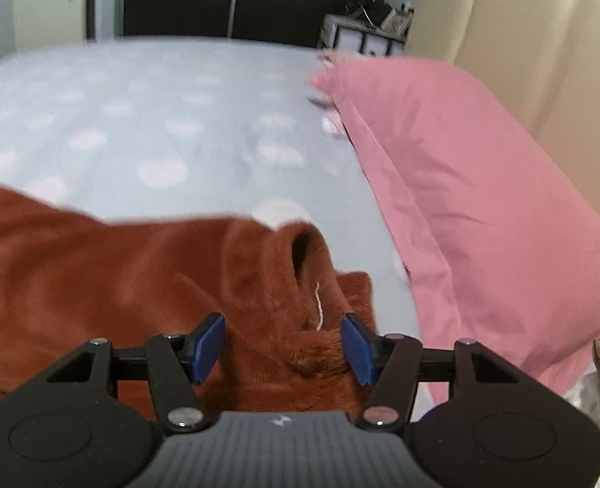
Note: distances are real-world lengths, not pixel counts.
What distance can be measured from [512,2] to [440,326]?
86.7cm

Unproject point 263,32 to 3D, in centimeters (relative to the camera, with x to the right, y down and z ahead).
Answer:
(-22.4, -136.9, 182.9)

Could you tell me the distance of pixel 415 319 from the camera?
0.330m

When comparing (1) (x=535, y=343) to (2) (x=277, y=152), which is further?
(2) (x=277, y=152)

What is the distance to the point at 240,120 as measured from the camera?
586 millimetres

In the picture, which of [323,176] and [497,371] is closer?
[497,371]

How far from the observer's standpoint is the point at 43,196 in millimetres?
347

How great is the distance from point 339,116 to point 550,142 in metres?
0.471

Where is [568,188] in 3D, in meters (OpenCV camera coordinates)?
(0.417, -0.083, 0.385)

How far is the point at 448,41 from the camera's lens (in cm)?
89.9

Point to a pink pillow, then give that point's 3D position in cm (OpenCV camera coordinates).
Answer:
[467,191], at (21.2, -6.6, 37.7)

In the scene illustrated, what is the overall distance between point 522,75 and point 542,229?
0.536 metres

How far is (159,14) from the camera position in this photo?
1674 millimetres

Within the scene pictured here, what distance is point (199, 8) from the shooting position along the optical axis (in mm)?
1683

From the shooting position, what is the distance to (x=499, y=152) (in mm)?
410

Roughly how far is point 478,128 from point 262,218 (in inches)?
14.38

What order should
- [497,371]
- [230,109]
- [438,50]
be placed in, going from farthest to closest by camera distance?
[438,50]
[230,109]
[497,371]

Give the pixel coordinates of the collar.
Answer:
(303,262)

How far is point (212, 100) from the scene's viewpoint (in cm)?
63.9

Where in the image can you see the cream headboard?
(556, 44)
